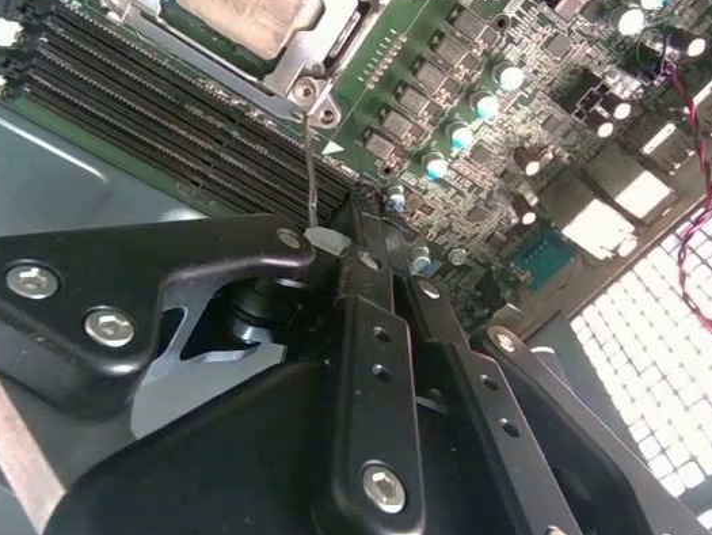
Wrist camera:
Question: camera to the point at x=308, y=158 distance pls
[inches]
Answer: The depth is 8.1 inches.

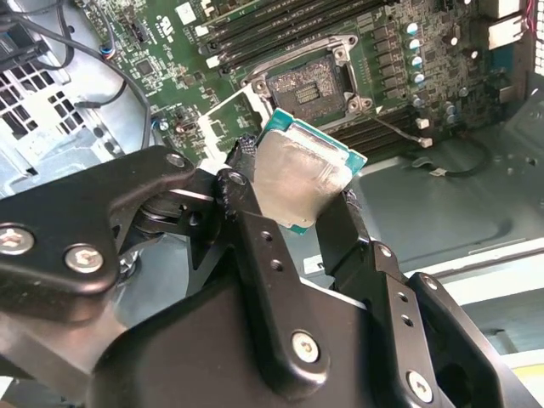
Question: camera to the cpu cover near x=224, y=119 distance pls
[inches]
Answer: The depth is 12.3 inches.

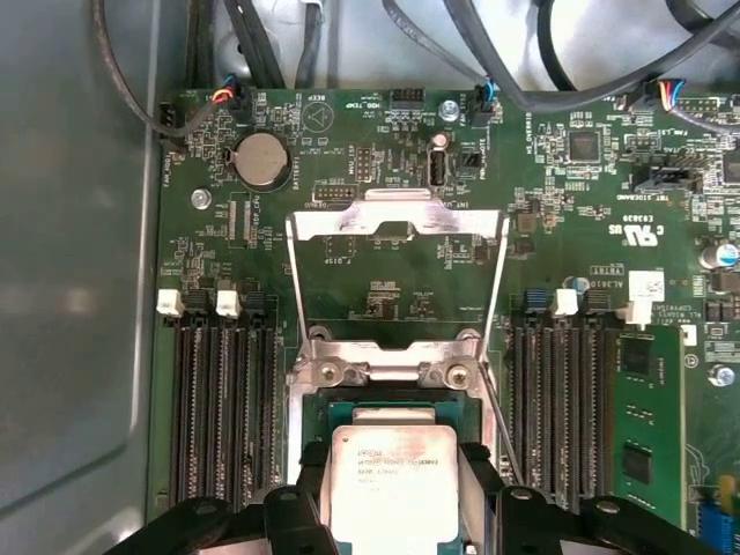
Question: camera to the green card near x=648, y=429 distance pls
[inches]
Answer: The depth is 5.7 inches.

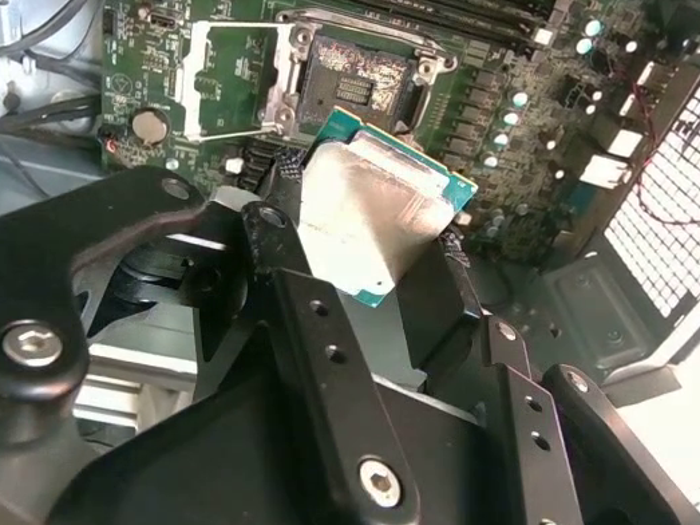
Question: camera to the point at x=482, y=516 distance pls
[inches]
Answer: The depth is 2.9 inches.

